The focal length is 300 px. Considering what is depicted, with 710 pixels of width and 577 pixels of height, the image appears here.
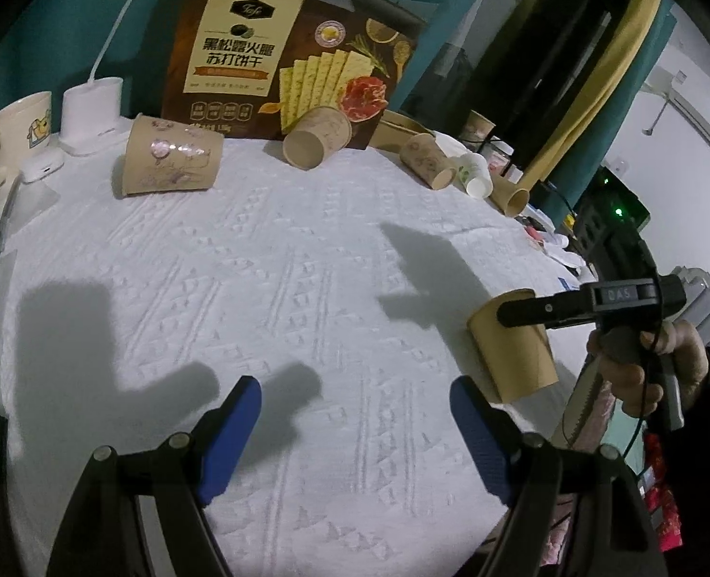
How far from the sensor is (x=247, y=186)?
0.28 meters

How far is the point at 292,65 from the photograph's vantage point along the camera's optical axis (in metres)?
0.29

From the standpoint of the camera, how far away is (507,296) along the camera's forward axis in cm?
21.7

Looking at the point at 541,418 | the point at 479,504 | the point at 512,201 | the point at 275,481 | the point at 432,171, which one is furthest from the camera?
the point at 512,201

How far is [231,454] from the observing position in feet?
0.26

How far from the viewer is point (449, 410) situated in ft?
0.64

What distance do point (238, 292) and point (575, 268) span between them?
27.88 inches

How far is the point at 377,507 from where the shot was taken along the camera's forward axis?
0.13 metres

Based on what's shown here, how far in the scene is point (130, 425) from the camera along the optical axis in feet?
0.34

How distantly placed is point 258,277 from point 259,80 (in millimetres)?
274

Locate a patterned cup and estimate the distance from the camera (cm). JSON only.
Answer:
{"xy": [166, 157], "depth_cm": 18.4}

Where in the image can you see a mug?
[11, 133]

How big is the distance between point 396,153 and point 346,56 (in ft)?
0.77

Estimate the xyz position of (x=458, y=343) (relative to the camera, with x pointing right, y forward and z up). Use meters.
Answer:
(0.091, 0.245, -0.048)

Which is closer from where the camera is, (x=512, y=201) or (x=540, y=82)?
(x=512, y=201)

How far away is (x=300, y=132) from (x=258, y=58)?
121mm

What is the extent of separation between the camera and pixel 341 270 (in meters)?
0.25

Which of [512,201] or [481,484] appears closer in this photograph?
[481,484]

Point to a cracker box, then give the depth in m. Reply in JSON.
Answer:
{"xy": [286, 66], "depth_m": 0.290}

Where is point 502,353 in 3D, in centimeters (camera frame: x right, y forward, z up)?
(11.6, 20.5, -5.0)
